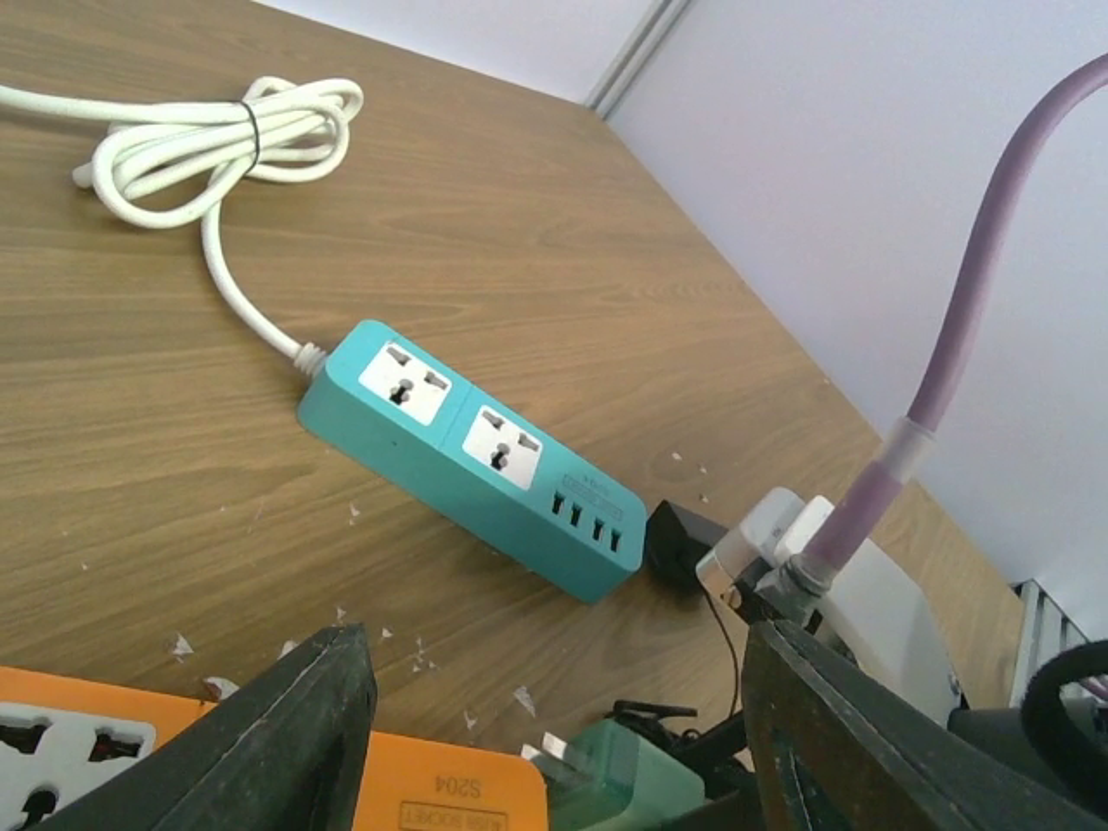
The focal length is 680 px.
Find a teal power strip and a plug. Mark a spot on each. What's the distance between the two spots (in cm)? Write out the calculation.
Teal power strip: pixel (393, 407), depth ~ 27.1 cm
Plug: pixel (610, 779), depth ~ 20.6 cm
Gap in the image plane ~ 14.1 cm
Depth gap = 27.1 - 20.6 = 6.5 cm
Total distance = sqrt(gap in the image plane**2 + depth gap**2) = sqrt(14.1**2 + 6.5**2) = 15.5 cm
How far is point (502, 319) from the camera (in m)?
0.414
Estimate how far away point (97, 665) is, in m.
0.187
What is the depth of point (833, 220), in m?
0.712
